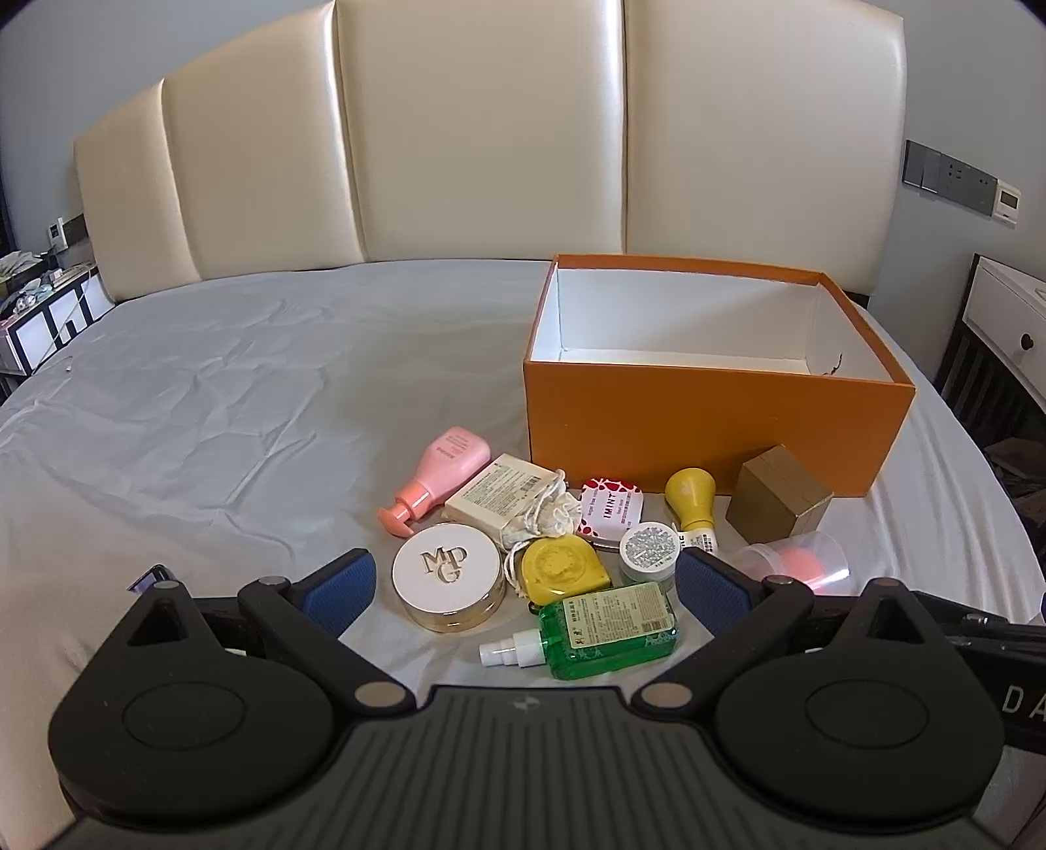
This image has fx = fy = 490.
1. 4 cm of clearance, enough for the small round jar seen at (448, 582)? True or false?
False
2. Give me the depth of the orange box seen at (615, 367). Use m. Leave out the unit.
0.298
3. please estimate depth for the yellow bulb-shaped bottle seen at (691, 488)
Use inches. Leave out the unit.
12.8
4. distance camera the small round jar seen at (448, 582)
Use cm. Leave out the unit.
28.7
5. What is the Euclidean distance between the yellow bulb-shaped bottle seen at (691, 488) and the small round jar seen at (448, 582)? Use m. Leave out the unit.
0.176
